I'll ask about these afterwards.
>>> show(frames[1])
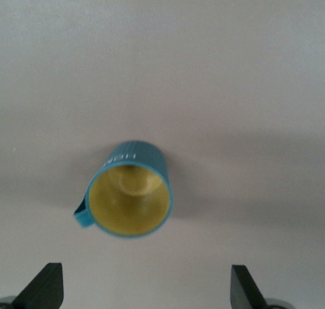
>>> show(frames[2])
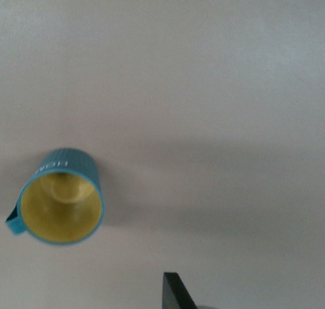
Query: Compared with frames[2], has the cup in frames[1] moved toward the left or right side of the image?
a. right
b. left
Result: a
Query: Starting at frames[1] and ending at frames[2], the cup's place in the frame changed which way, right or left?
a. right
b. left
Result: b
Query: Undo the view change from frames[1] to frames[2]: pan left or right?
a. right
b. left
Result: b
